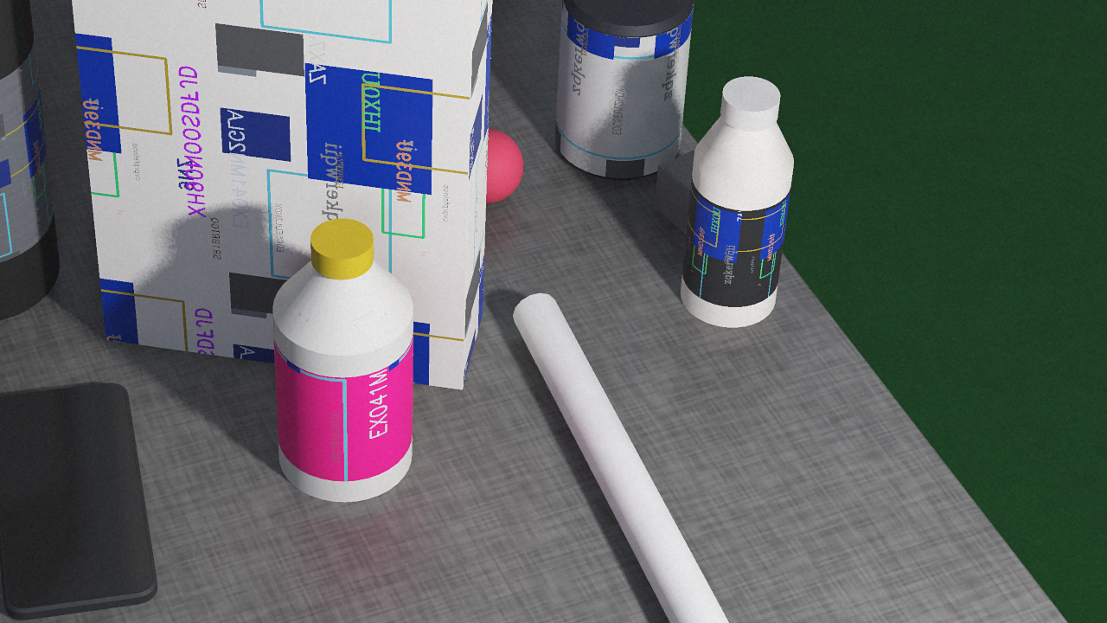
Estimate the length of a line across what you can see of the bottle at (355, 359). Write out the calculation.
True size ≈ 6.7 cm
Opposite edges: (275, 359), (412, 359)
Size in the image = 412 - 275 = 137 px
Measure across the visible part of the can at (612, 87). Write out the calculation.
True size ≈ 7.2 cm
Opposite edges: (558, 84), (684, 91)
Size in the image = sqrt((684 - 558)^2 + (91 - 84)^2) = 126 px
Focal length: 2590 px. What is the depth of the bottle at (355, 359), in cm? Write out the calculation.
Distance = focal length * true size / size in the image = 2590 * 6.7 / 137 = 126.7 cm
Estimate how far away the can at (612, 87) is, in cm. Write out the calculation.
Distance = focal length * true size / size in the image = 2590 * 7.2 / 126 = 148.0 cm
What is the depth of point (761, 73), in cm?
317.7
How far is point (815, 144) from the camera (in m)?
3.077
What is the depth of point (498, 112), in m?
1.551
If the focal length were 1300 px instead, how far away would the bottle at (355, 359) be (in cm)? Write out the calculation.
Distance = focal length * true size / size in the image = 1300 * 6.7 / 137 = 63.6 cm
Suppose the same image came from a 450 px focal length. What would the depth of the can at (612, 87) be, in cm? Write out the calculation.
Distance = focal length * true size / size in the image = 450 * 7.2 / 126 = 25.7 cm
